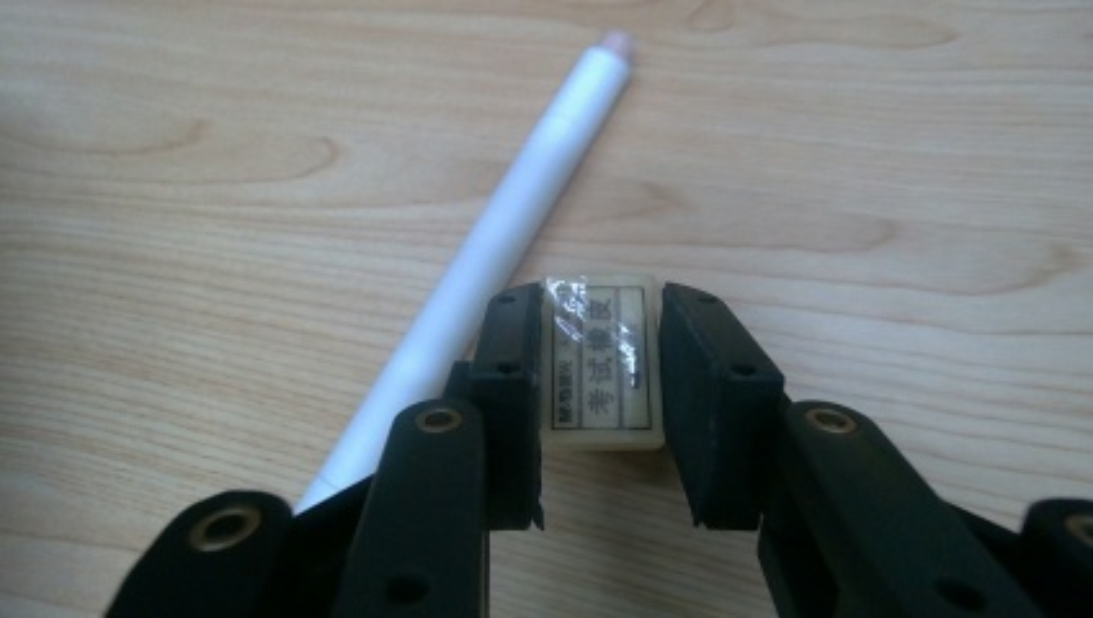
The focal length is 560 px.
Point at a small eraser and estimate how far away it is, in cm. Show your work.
Pixel: (601, 356)
Edge pixels: (603, 276), (603, 449)
Span in the image = 449 - 276 = 173 px
Actual span ~ 2.9 cm
Depth = focal length * actual span / span in the image = 560 * 2.9 / 173 = 9.4 cm
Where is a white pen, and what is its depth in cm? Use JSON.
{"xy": [434, 343], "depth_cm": 11.5}
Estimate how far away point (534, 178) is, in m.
0.125
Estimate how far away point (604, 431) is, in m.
0.089
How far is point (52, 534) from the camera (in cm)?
11.6
